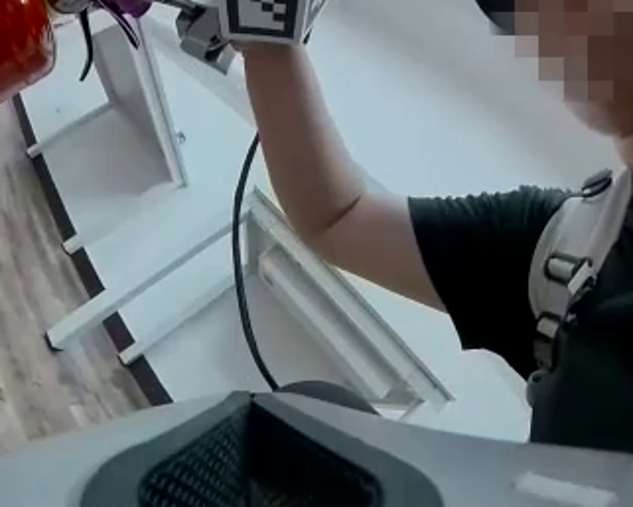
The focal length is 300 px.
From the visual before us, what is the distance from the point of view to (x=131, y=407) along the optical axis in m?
0.81

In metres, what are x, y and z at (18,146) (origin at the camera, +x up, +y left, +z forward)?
(0.685, 1.801, 1.216)

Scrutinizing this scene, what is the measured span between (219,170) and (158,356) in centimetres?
103.1

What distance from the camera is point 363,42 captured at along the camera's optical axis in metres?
2.27

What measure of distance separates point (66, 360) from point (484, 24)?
319.2 cm

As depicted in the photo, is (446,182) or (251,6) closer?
(251,6)

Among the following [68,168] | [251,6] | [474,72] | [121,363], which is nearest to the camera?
[251,6]

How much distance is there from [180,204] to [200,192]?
0.13 meters

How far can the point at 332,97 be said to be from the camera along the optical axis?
1.83 metres

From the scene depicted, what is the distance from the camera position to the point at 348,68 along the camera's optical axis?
2.04 metres

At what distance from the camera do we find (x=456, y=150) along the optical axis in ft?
6.04

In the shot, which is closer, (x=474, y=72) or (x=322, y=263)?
(x=322, y=263)

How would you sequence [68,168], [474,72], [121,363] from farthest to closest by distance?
[474,72] → [68,168] → [121,363]

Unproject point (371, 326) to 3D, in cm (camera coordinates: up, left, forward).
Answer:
(-18.2, -14.1, 75.4)

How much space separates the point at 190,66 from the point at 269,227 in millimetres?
2005

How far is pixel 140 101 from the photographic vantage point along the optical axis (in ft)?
3.34

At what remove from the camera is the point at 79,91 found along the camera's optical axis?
1.71 m

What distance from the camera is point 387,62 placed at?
2175 mm

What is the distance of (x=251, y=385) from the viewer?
1.12 meters

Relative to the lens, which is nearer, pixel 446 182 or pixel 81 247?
pixel 81 247

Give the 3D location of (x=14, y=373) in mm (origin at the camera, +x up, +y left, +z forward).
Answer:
(-245, 566, 371)

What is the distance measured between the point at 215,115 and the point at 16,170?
4.072ft

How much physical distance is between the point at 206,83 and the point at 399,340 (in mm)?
2110
